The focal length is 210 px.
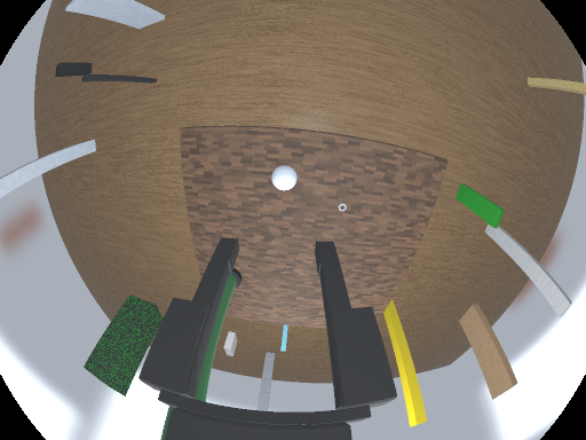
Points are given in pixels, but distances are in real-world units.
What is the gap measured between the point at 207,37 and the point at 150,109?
28.63 inches

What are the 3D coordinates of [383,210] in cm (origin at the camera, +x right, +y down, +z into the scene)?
(24.7, -2.6, 52.2)

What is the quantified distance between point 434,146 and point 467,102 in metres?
0.531

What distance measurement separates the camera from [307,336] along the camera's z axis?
242.8 centimetres

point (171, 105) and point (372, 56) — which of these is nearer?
point (372, 56)

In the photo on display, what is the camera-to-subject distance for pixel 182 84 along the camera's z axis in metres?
1.138

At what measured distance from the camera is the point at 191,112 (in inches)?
49.14

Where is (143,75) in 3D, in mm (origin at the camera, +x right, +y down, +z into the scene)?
(-1223, -1186, 1069)

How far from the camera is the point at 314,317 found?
2.480ft

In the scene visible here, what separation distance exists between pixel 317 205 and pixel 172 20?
1852mm

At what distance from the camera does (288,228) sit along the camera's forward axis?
56.6 cm

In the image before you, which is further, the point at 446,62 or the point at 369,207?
the point at 446,62

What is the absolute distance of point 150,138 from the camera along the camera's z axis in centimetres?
133.5

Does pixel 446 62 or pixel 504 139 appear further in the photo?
pixel 504 139

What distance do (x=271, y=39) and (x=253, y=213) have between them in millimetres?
1256

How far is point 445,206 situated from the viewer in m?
1.464

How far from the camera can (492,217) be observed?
0.963 m

